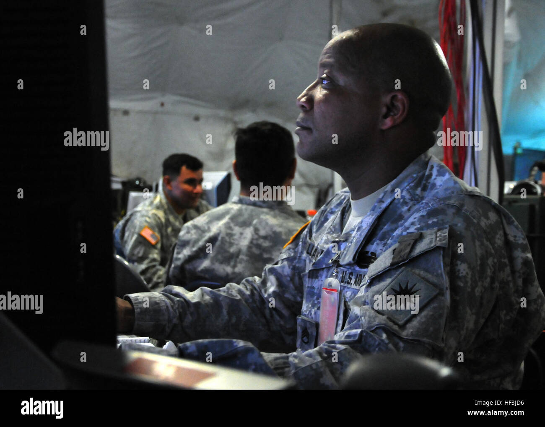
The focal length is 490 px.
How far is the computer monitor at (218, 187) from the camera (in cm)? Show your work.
Edge pixels: (215, 171), (215, 207)
True size ≈ 23.8 cm
Size in the image = 207 - 171 = 36 px
Depth = focal length × true size / size in the image = 490 × 23.8 / 36 = 323.9 cm
